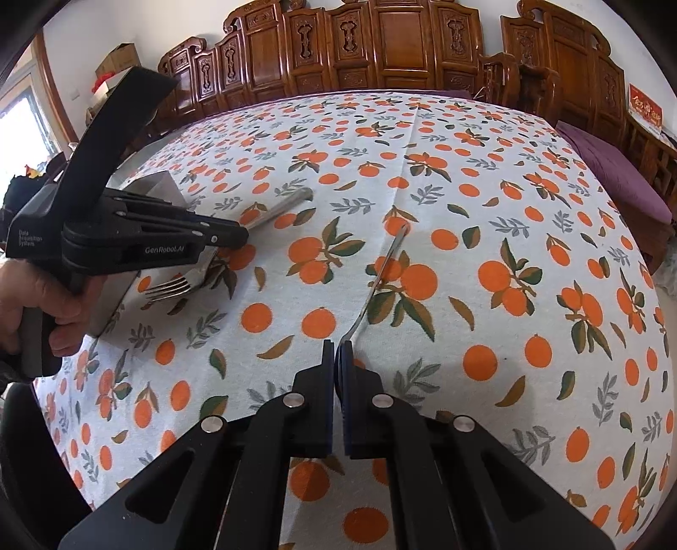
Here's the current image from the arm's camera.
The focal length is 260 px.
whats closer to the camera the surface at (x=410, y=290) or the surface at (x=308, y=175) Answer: the surface at (x=410, y=290)
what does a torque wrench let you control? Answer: It lets you control how much torque you apply when tightening a fastener.
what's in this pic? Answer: Two black grippers working over a table with an orange-patterned cloth, with a fork and a thin metal utensil in view.
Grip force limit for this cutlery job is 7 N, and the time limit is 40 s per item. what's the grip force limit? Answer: 7 N
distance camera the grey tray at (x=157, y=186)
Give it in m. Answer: around 0.223 meters
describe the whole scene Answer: A table is covered with a white cloth printed with oranges and leaves, and carved wooden seating stands behind it. A hand holds a black gripper on the left near a fork and a grey container. Another pair of black jaws reaches in from the bottom toward a thin metal utensil.
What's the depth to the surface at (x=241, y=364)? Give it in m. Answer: around 0.146 meters
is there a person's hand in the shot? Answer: Yes, a hand is visible at the left edge.
